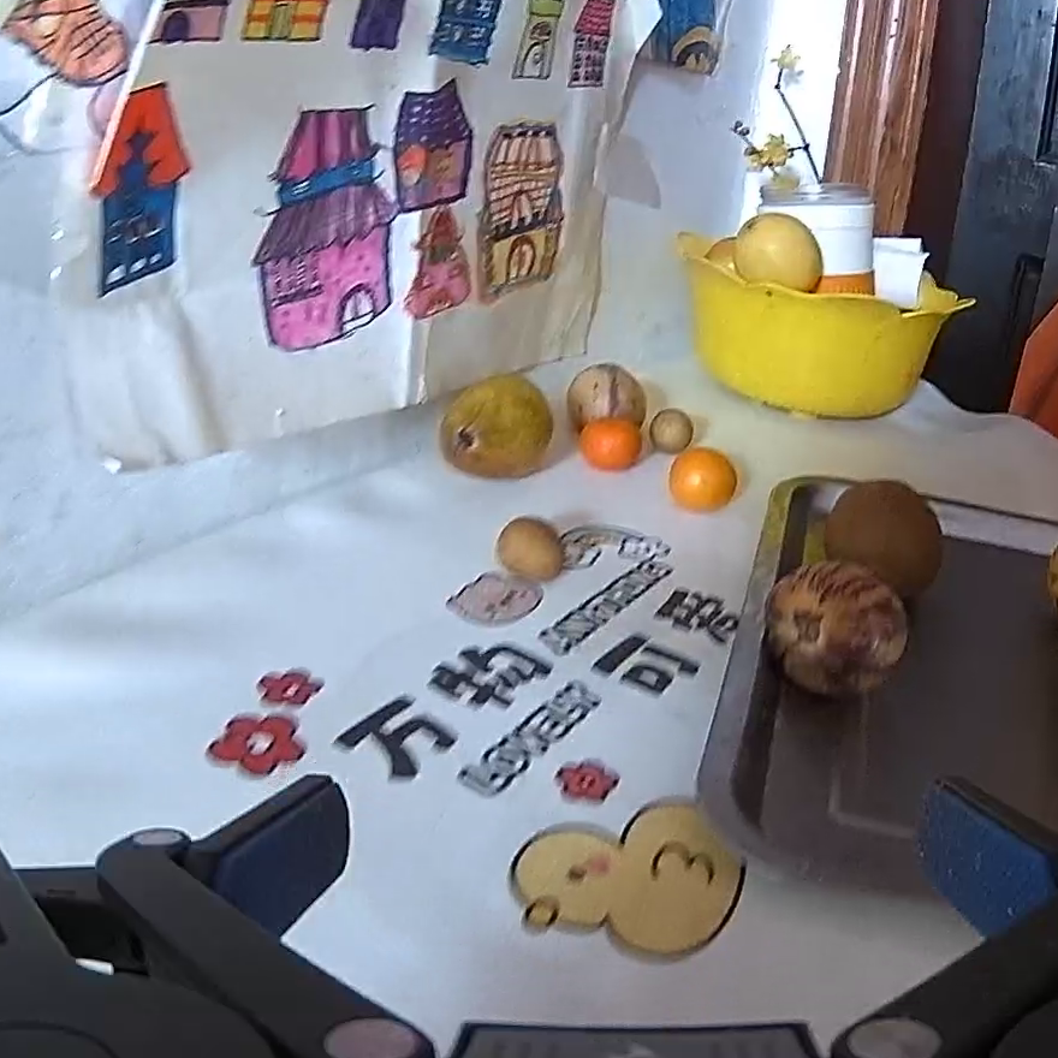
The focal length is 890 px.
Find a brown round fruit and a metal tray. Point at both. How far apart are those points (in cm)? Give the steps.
Brown round fruit: at (834, 622), depth ≈ 31.6 cm
Metal tray: at (814, 784), depth ≈ 29.0 cm
Gap in the image plane ≈ 5.5 cm
Depth gap = 31.6 − 29.0 = 2.6 cm
Straight-line distance = √(gap in the image plane² + depth gap²) = √(5.5² + 2.6²) = 6.1 cm
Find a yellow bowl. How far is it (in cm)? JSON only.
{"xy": [827, 355], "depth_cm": 57.1}
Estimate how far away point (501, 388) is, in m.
0.45
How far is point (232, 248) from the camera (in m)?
0.34
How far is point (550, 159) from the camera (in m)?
0.49
